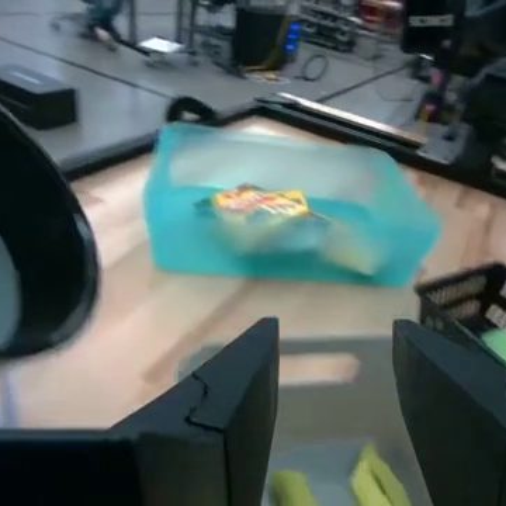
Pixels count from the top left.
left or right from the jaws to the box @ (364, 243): right
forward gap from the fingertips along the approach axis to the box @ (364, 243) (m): 0.27
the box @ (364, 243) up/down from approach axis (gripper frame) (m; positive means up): -0.07
